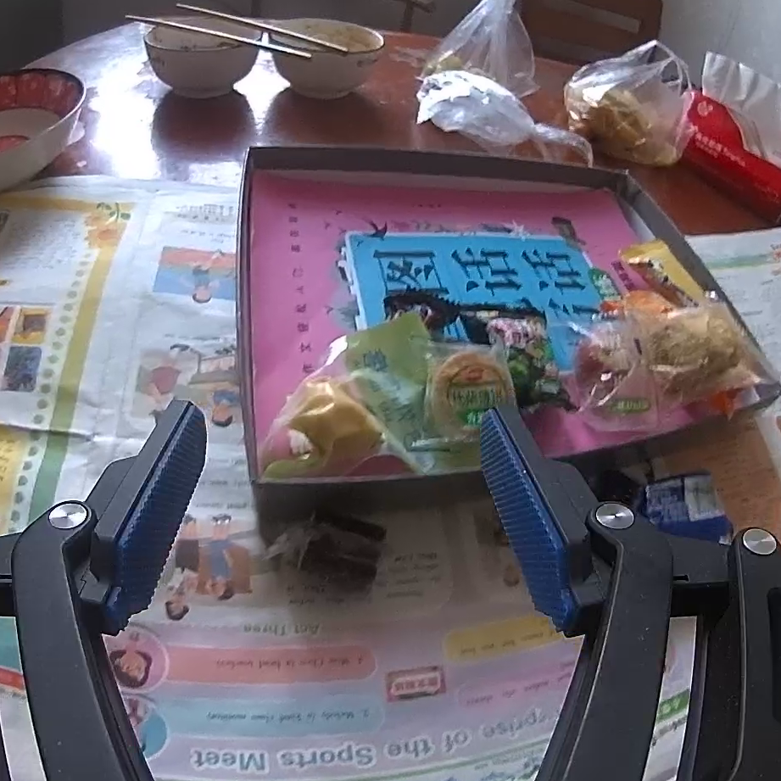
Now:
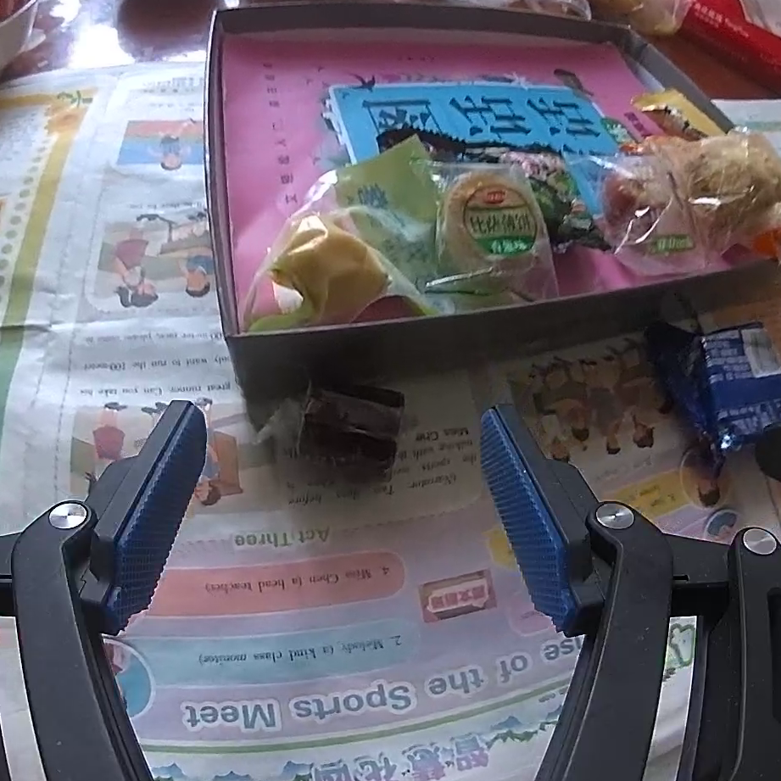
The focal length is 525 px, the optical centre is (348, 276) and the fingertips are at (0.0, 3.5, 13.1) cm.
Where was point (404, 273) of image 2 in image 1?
[395, 433]
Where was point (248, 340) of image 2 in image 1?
[266, 484]
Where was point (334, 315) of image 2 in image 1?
[336, 464]
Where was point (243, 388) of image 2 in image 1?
[258, 512]
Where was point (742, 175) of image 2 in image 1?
[699, 348]
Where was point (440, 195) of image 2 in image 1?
[430, 372]
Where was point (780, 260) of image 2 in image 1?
[730, 415]
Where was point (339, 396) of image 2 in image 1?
[335, 530]
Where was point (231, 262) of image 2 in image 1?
[254, 405]
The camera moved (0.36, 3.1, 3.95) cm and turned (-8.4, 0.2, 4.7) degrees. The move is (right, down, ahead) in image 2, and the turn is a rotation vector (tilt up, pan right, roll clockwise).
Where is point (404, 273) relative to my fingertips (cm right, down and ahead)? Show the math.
In image 1: (395, 433)
Lens distortion: too large to triangulate
Depth: about 16.7 cm
Right of the camera = (x - centre x) * depth / focal length = (404 - 348) * 16.7 / 525 = 1.8 cm
Down from the camera = (y - centre y) * depth / focal length = (273 - 276) * 16.7 / 525 = -0.1 cm
From the fingertips = (right, down, depth) - fingertips = (1.8, -0.1, 16.7) - (0.0, 3.5, 13.1) = (1.8, -3.6, 3.6) cm
If I closed now, would that point be between the fingertips? no
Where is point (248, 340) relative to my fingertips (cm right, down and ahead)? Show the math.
In image 1: (266, 484)
Lens distortion: too large to triangulate
Depth: about 13.9 cm
Right of the camera = (x - centre x) * depth / focal length = (248 - 348) * 13.9 / 525 = -2.6 cm
Down from the camera = (y - centre y) * depth / focal length = (340 - 276) * 13.9 / 525 = 1.7 cm
From the fingertips = (right, down, depth) - fingertips = (-2.6, 1.7, 13.9) - (0.0, 3.5, 13.1) = (-2.6, -1.8, 0.8) cm
If I closed now, would that point be between the fingertips? maybe
